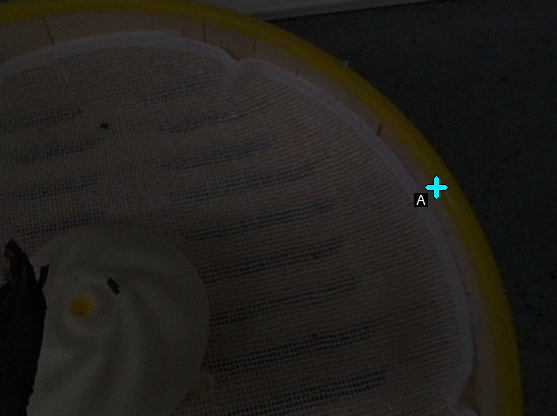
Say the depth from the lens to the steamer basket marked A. 6.8 inches
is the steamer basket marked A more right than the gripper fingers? yep
